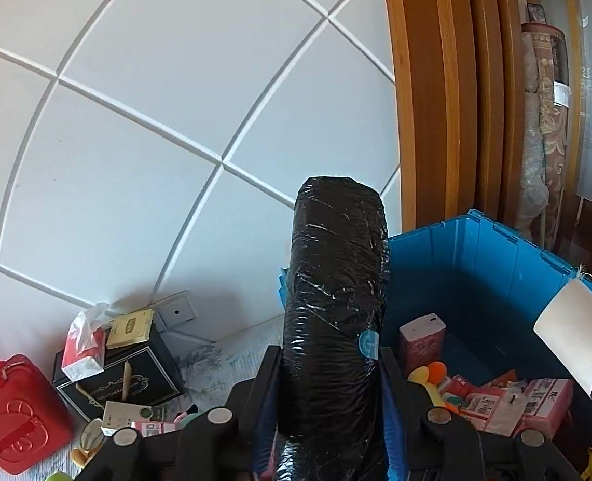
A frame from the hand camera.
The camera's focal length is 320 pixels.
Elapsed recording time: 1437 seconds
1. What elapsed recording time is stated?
1437 seconds
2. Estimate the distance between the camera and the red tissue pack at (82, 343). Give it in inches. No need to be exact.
I'd estimate 20 inches.
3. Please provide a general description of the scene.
A tall object wrapped in shiny black plastic stands in the foreground between dark gripper parts, in front of a white wall with diagonal grooves. To the right, an open blue container holds assorted packaged items, with brown vertical panels behind it. To the left, a red jug, a black box and various small items are gathered near a wall socket.
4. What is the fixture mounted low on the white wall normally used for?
It is a wall socket, normally used for connecting electrical devices or cables.
